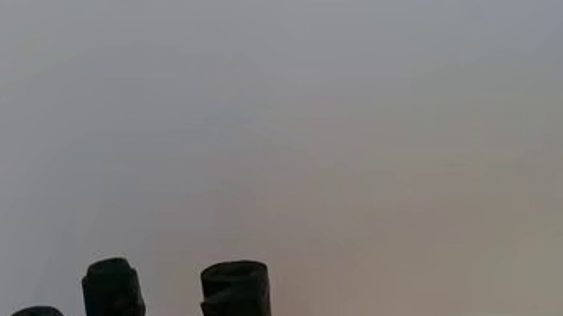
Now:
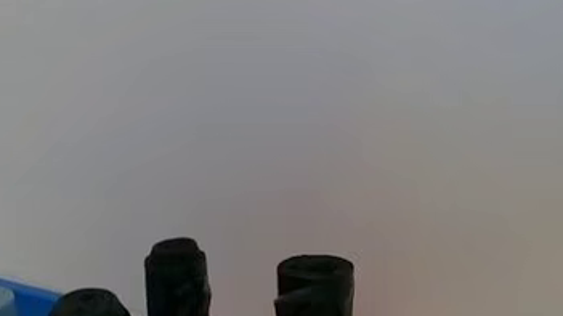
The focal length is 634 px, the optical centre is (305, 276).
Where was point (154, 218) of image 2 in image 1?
[87, 245]
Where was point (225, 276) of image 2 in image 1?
[158, 292]
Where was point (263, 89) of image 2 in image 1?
[177, 119]
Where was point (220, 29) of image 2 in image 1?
[133, 68]
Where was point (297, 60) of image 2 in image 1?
[205, 91]
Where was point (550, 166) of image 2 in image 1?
[432, 168]
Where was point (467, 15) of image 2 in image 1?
[347, 44]
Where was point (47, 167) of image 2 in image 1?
out of view
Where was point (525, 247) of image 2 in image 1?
[419, 240]
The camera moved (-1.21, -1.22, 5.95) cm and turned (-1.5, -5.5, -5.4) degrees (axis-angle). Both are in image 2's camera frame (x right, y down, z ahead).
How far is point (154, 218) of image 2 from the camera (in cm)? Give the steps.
Match in image 1: (87, 245)
Lens distortion: small
Without the rotation = (87, 245) rotated by (1.5, 5.5, 5.4) degrees = (157, 212)
Disparity in y = 212 − 218 = -6 px, too small to triangulate
Depth by eye ≈ 61.1 cm
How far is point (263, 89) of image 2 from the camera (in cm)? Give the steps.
Match in image 1: (177, 119)
Lens distortion: small
Without the rotation = (177, 119) rotated by (1.5, 5.5, 5.4) degrees = (254, 95)
Disparity in x = 254 − 263 = -9 px, too small to triangulate
Depth by eye ≈ 51.5 cm
